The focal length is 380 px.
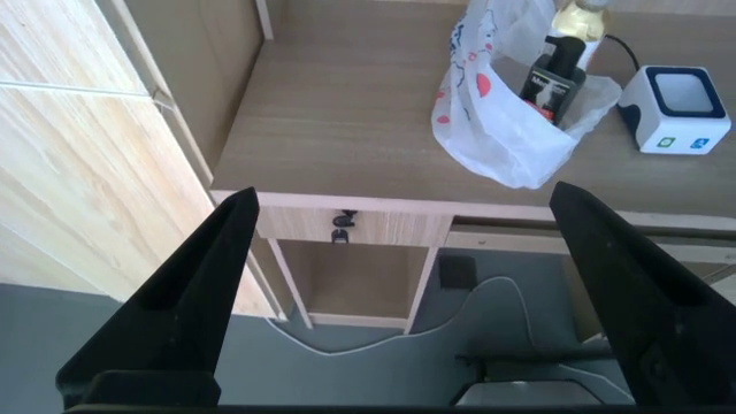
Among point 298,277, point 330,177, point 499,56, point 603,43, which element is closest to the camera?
point 330,177

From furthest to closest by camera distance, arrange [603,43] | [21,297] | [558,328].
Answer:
1. [21,297]
2. [558,328]
3. [603,43]

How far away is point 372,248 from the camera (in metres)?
1.068

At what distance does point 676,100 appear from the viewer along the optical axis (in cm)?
48.7

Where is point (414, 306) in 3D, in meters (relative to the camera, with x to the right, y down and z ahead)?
(0.113, 0.203, 0.863)

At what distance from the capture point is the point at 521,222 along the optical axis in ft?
1.815

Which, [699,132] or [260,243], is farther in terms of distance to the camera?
[260,243]

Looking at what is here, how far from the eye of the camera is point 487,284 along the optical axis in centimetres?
114.1

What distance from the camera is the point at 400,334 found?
106.1 cm

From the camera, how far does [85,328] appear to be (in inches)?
43.42

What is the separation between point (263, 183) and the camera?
0.474m

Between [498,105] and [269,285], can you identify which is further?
[269,285]

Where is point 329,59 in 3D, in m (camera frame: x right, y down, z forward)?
(-0.055, -0.249, 0.614)

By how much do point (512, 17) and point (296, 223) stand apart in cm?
45.5

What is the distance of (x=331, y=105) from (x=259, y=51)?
18.9cm

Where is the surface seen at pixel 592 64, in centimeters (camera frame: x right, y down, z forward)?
(37.2, -24.5, 62.1)

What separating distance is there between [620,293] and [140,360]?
0.107m

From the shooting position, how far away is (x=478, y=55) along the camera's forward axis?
44.3cm

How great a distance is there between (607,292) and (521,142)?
0.358 metres

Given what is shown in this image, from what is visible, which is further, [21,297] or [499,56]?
[21,297]

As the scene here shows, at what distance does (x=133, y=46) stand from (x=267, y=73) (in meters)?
0.245

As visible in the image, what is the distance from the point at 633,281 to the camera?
0.090m

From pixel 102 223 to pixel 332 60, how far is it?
47.3 centimetres
